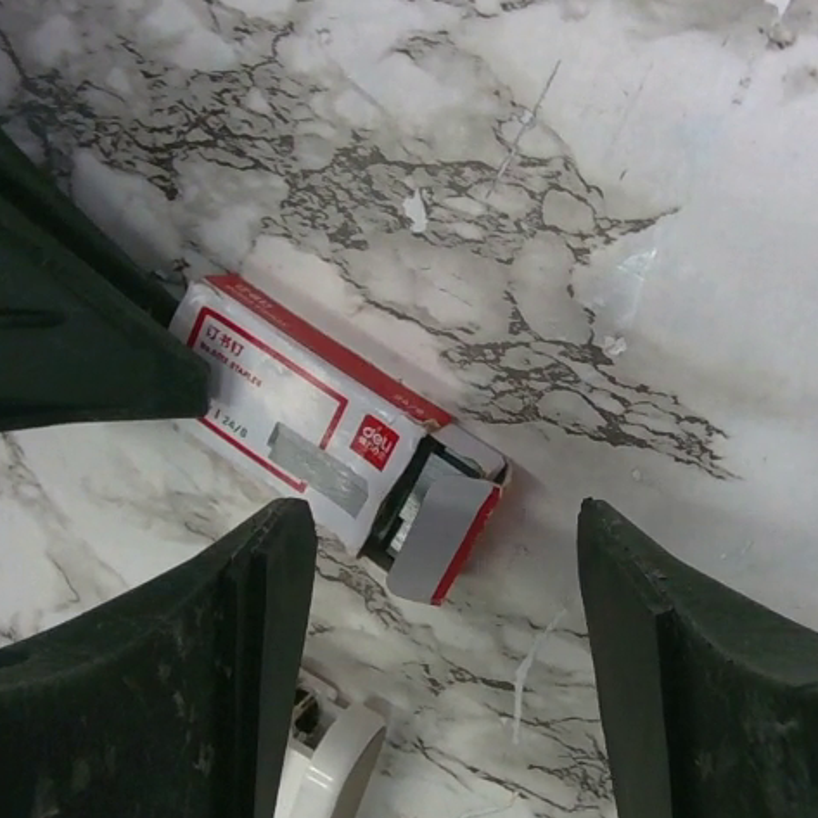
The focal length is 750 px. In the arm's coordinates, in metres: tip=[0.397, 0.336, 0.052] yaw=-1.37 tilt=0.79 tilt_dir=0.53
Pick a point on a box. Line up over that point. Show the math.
Box: at (315, 422)
Where the gripper would land: (472, 493)
Gap right in the image ≈ -0.038 m
Gap up in the image ≈ 0.015 m
Image right, in the arm's axes = (cos(yaw), sin(yaw)) = (cos(-1.37), sin(-1.37)) = (0.199, -0.980)
Image up, in the arm's axes = (-sin(yaw), cos(yaw)) = (0.980, 0.199)
Move = gap right × image right + gap up × image up = -0.038 × (0.199, -0.980) + 0.015 × (0.980, 0.199) = (0.007, 0.040) m
Target = tip + move = (0.397, 0.336) + (0.007, 0.040) = (0.404, 0.376) m
Distance to move = √(0.007² + 0.040²) = 0.041 m
Lined up before the move (within 0.02 m)? 0.041 ≥ 0.02, so no
